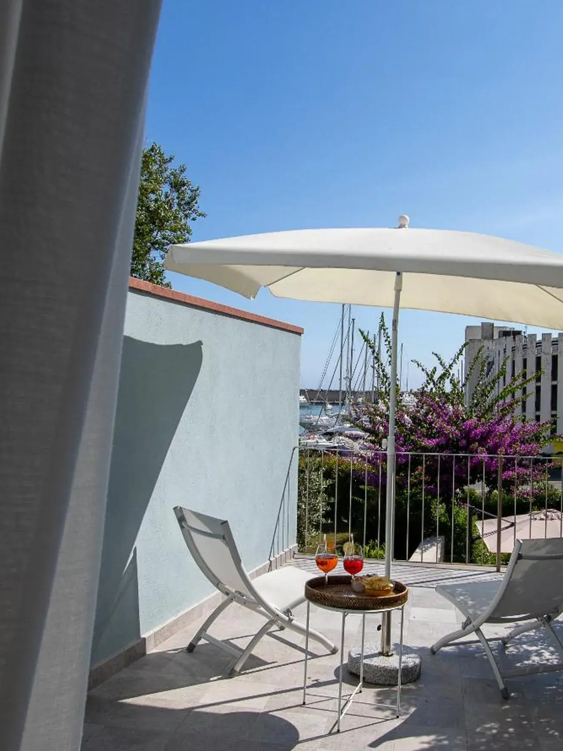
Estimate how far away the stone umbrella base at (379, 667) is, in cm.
391.4
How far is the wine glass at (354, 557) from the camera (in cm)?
368.3
